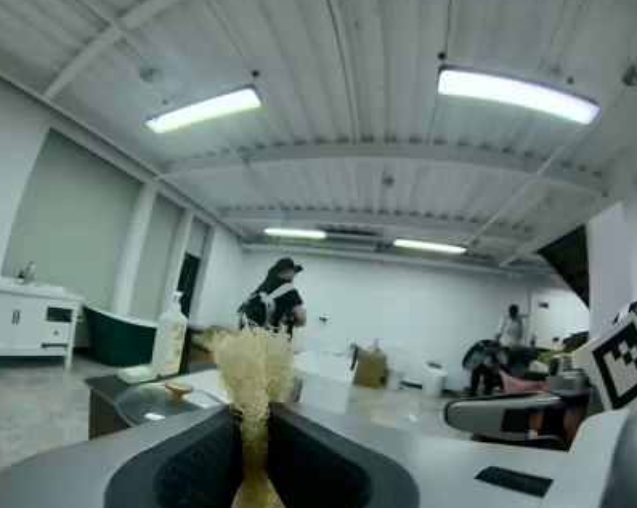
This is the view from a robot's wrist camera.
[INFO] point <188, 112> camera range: 181.7 cm
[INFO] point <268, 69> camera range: 179.8 cm
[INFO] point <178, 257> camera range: 385.5 cm
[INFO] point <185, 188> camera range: 368.0 cm
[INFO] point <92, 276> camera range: 231.0 cm
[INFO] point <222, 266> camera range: 516.5 cm
